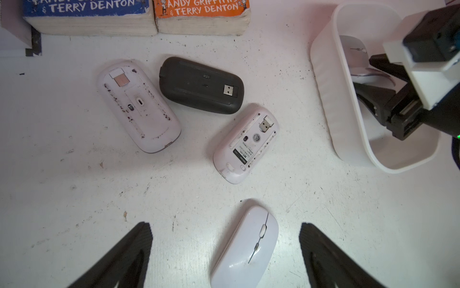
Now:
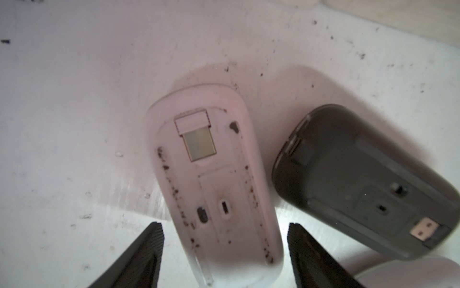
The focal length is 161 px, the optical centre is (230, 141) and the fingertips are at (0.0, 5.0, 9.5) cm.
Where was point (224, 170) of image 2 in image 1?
[134, 86]
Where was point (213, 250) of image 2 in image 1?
[140, 120]
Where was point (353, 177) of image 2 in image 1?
[186, 75]
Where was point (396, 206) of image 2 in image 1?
[210, 83]
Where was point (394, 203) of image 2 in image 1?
[208, 82]
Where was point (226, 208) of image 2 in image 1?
[140, 102]
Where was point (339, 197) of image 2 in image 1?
[185, 84]
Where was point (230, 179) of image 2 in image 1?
[138, 89]
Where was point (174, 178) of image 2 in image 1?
[113, 93]
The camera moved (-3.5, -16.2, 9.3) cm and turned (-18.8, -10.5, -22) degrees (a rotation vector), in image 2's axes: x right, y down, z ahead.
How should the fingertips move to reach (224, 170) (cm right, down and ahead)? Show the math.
Match in image 1: (134, 86)
Lens distortion: small, but non-square pixels can throw off triangulation
Depth: about 7.5 cm
Right of the camera = (x - centre x) * depth / focal length = (224 - 230) * 7.5 / 161 = -0.3 cm
Down from the camera = (y - centre y) * depth / focal length = (170 - 141) * 7.5 / 161 = 1.4 cm
From the fingertips = (right, down, depth) - fingertips = (-0.3, 1.4, 7.5) - (0.0, 5.0, 9.5) = (-0.3, -3.6, -2.0) cm
If I closed now, would that point be between the fingertips? no
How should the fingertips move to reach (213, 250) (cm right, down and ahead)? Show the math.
Match in image 1: (140, 120)
Lens distortion: small
Without the rotation = (140, 120) rotated by (18.8, 10.5, 22) degrees = (191, 37)
Shift in y = 37 - 250 = -213 px
Pixels from centre = 37 - 141 = -104 px
Depth = (focal length * move down - pixels from centre * move ahead) / shift = (161 * (-16.2) - (-104) * 9.3) / (-213) = (-2608.2 - (-967.2)) / (-213) = -1641 / (-213) = 7.7 cm
Right of the camera: about -0.8 cm
Down from the camera: about 4.9 cm
From the fingertips = (right, down, depth) - fingertips = (-0.8, 4.9, 7.7) - (0.0, 5.0, 9.5) = (-0.8, -0.1, -1.8) cm
If I closed now, would that point be between the fingertips? yes
